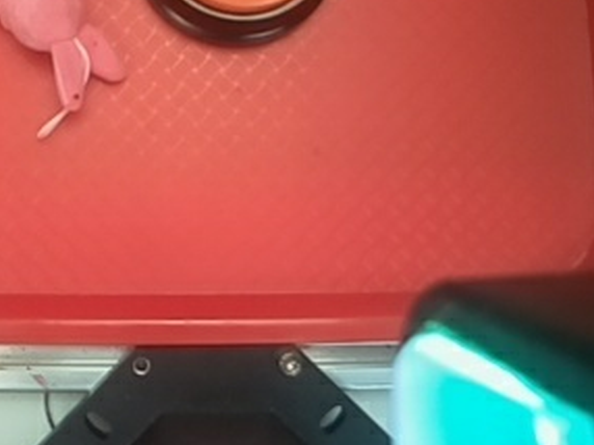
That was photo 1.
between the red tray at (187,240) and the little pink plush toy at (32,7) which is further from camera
the red tray

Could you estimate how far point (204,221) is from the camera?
286 mm

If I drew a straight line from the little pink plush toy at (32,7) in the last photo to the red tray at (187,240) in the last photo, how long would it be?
113 mm

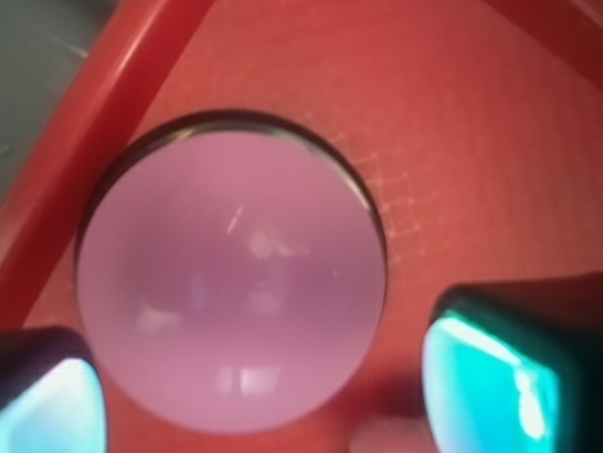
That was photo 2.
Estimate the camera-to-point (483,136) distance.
134 mm

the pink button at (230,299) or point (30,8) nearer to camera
the pink button at (230,299)

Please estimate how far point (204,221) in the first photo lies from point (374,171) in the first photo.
75 mm

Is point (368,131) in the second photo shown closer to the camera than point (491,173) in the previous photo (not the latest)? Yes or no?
yes

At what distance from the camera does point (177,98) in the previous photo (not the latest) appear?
283 mm

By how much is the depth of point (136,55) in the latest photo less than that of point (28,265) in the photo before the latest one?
167 mm

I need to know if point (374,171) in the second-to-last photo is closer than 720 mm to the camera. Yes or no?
yes

